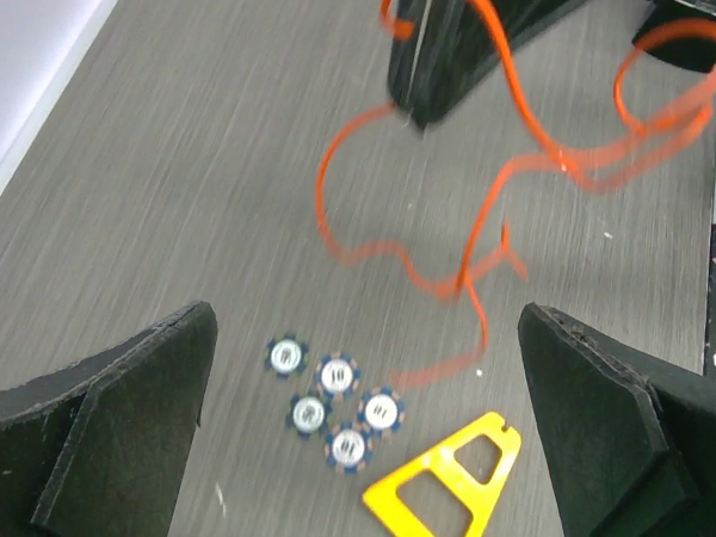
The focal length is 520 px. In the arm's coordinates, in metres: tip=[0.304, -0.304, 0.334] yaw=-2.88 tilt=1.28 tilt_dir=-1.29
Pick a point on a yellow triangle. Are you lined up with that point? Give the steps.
Yellow triangle: at (479, 494)
Spot straight below the gripper: (400, 422)
Offset right in the image: about 0.062 m
Offset up in the image: about -0.056 m
Image right, in the arm's axes = (cos(yaw), sin(yaw)) = (cos(-2.88), sin(-2.88)) = (-0.966, -0.259)
Image up, in the arm's axes = (-sin(yaw), cos(yaw)) = (0.259, -0.966)
Move = offset right * image right + offset up * image up = 0.062 * (-0.966, -0.259) + (-0.056) * (0.259, -0.966) = (-0.074, 0.038) m
Target = tip + move = (0.304, -0.304) + (-0.074, 0.038) = (0.230, -0.266) m
Distance to move = sqrt((-0.074)^2 + 0.038^2) = 0.083 m
Lined up (within 0.02 m)? 0.083 >= 0.02, so no
